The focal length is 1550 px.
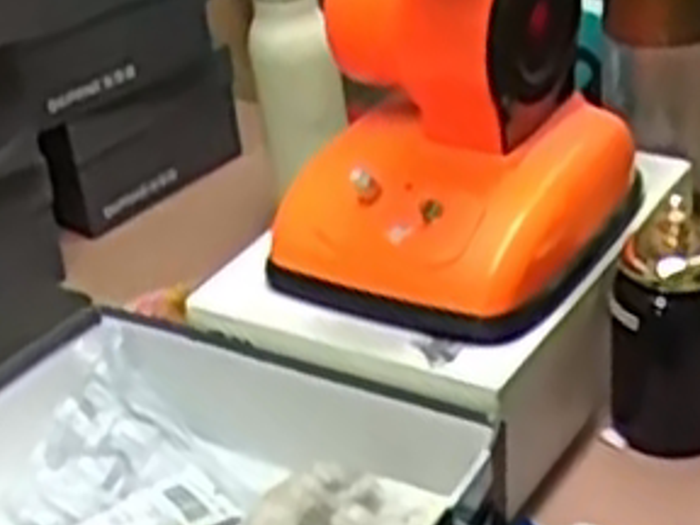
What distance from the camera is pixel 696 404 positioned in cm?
95.8

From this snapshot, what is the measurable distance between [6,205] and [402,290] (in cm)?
35.1

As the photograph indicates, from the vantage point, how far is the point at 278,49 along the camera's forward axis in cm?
111.6

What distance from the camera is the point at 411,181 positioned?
92.3 centimetres

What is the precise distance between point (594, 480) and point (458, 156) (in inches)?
8.44

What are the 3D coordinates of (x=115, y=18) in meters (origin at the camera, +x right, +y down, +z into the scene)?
(-0.170, -0.177, 1.149)

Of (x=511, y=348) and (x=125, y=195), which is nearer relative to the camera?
(x=511, y=348)

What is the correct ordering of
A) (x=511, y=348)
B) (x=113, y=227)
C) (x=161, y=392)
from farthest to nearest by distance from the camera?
1. (x=113, y=227)
2. (x=161, y=392)
3. (x=511, y=348)

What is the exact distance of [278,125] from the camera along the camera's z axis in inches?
45.82

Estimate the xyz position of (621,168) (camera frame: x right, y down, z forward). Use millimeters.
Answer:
(171, -59, 974)

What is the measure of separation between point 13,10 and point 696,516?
0.56 metres

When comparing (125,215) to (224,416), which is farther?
(125,215)

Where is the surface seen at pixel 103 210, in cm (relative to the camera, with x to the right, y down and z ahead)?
(-19.6, -4.1, 124.7)

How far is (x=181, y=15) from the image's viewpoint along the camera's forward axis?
1170 mm

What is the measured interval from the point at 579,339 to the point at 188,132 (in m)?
0.46

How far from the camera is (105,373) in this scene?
0.98m

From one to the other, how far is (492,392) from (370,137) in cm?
17.2

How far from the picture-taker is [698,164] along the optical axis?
1079 mm

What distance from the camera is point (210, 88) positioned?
124.7 cm

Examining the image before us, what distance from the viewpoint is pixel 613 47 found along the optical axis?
1051mm

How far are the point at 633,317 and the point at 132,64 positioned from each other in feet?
1.52

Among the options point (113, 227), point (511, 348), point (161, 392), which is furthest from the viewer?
point (113, 227)
